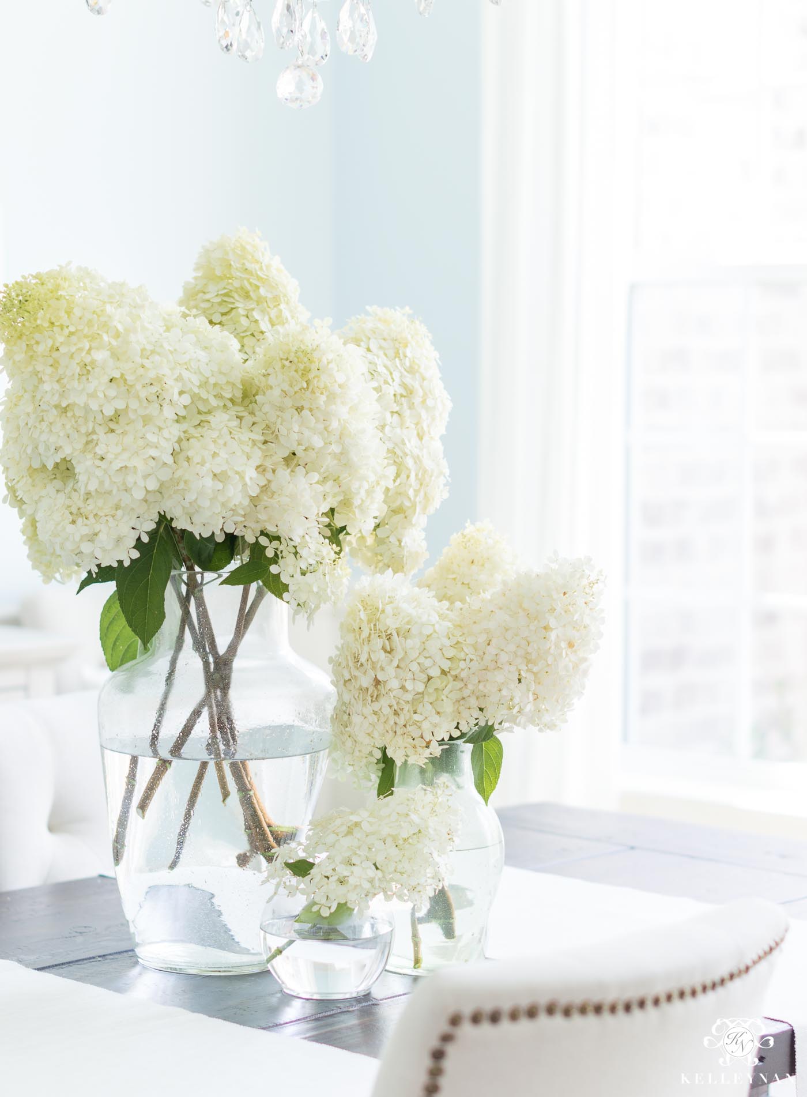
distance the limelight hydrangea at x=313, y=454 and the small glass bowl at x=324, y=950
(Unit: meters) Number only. 0.37
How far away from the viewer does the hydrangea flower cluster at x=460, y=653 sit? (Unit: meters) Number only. 1.65
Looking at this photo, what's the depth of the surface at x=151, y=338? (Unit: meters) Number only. 1.62
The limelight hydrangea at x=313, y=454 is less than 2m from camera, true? yep
